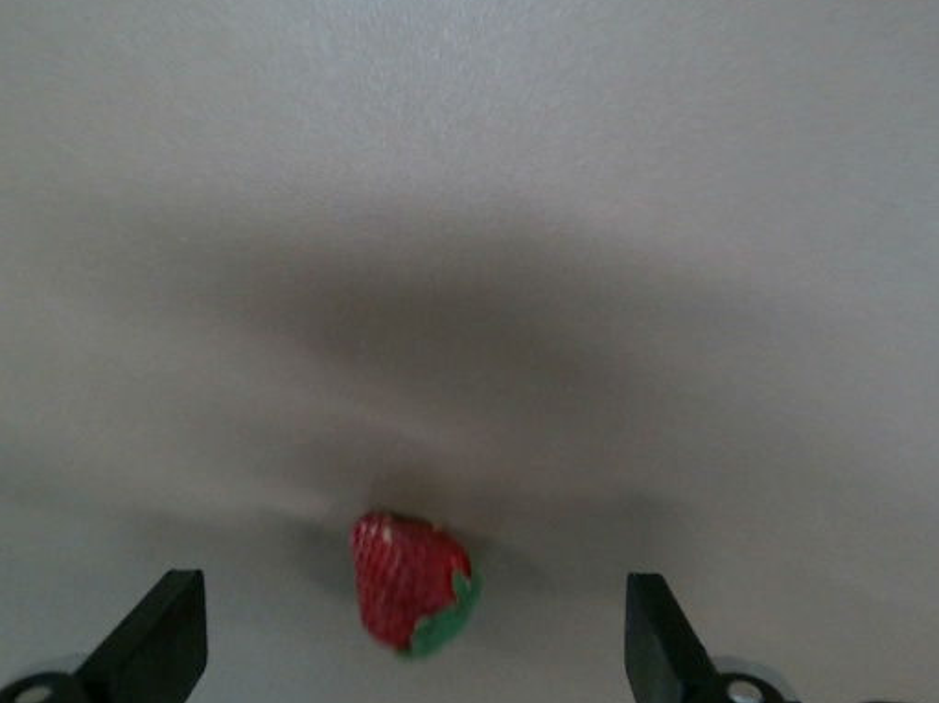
required jaw opening for the small red strawberry = 3.0 cm
the small red strawberry camera range = 17.8 cm
